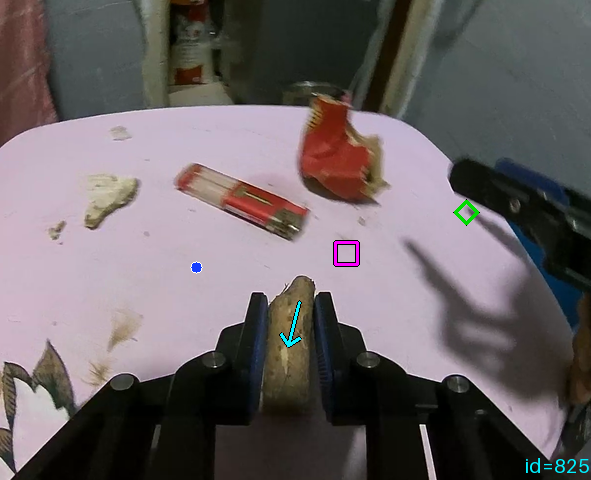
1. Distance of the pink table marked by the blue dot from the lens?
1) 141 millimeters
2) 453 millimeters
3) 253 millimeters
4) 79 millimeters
1)
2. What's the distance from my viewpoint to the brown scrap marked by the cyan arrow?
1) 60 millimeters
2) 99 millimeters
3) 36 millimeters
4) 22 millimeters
2)
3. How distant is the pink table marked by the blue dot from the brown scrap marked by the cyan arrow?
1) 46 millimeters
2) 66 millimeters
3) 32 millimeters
2)
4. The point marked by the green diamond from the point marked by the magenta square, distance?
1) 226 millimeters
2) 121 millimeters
2)
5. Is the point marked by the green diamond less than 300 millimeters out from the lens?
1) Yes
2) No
1)
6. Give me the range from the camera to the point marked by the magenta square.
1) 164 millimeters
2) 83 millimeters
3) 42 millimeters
1)
